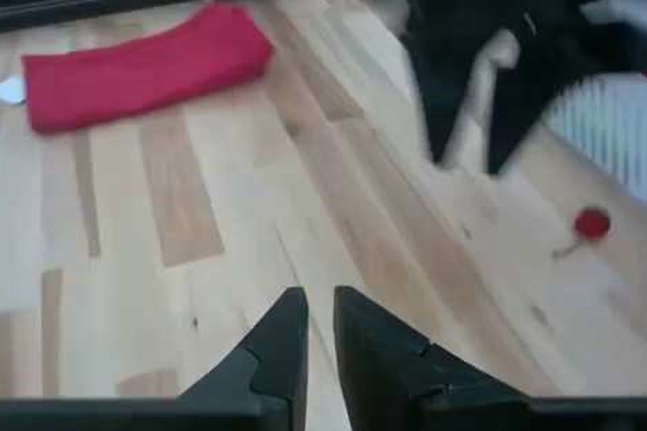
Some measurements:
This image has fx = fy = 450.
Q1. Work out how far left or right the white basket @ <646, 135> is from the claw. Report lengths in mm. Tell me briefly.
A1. Probably 269 mm to the right.

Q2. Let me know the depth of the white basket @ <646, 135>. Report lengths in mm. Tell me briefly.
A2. Close to 339 mm.

